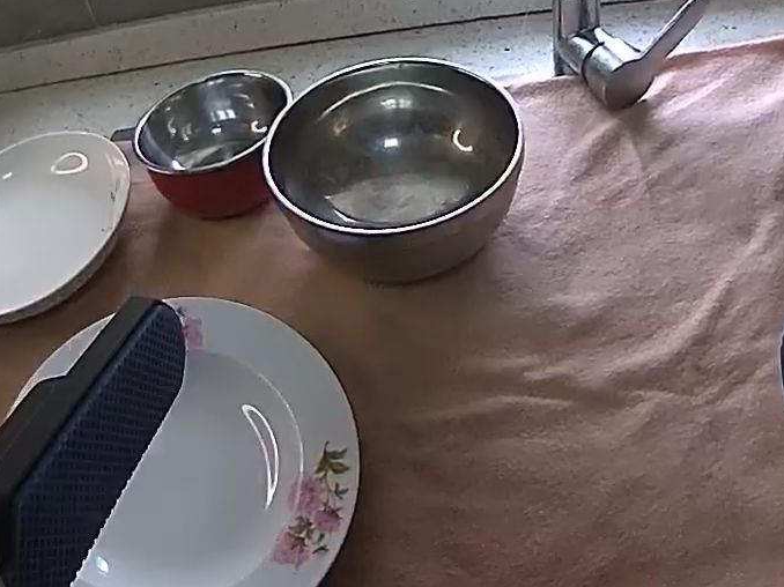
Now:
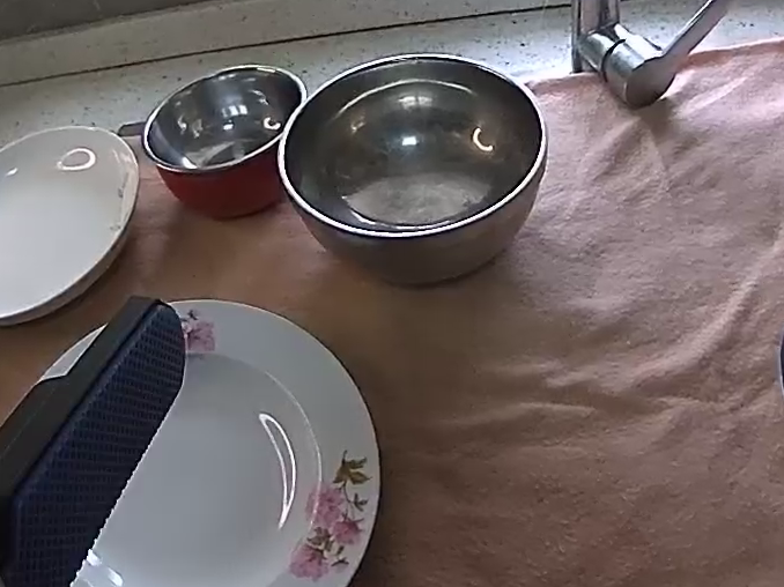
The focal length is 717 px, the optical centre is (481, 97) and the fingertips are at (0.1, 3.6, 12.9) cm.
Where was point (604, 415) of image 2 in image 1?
[580, 408]
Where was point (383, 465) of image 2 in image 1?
[363, 456]
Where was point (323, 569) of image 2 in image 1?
[304, 556]
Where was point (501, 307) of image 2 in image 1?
[480, 304]
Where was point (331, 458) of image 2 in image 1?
[313, 449]
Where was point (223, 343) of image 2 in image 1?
[211, 340]
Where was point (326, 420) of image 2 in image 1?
[309, 414]
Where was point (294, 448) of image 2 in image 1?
[277, 440]
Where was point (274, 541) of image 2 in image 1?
[257, 530]
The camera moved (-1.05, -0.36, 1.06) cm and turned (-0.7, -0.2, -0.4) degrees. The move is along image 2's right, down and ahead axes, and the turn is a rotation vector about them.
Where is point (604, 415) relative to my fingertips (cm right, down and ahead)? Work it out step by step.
In image 1: (580, 408)
Lens distortion: too large to triangulate
Depth ~ 32.2 cm
Right of the camera ~ 6.0 cm
Down from the camera ~ 15.5 cm
From the fingertips = (right, down, depth) - fingertips = (6.0, 15.5, 32.2) - (0.1, 3.6, 12.9) = (5.9, 11.9, 19.3) cm
Would the fingertips close on that exact spot? no
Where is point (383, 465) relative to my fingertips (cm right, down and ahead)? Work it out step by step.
In image 1: (363, 456)
Lens distortion: significant, but it mostly cancels in the depth
Corrected for the turn = (363, 456) rotated by (0.7, 0.2, 0.4) degrees = (364, 444)
Shift in y = 444 - 465 = -21 px
Pixels from centre = 444 - 97 = 347 px
Depth = (focal length * move down - pixels from centre * move ahead) / shift = (717 * (-0.36) - 347 * 1.06) / (-21) = (-258.12 - 367.82) / (-21) = -625.94 / (-21) = 29.8 cm
Right of the camera ~ -4.5 cm
Down from the camera ~ 17.0 cm
From the fingertips = (right, down, depth) - fingertips = (-4.5, 17.0, 29.8) - (0.1, 3.6, 12.9) = (-4.6, 13.4, 16.9) cm
Would the fingertips close on that exact spot? no
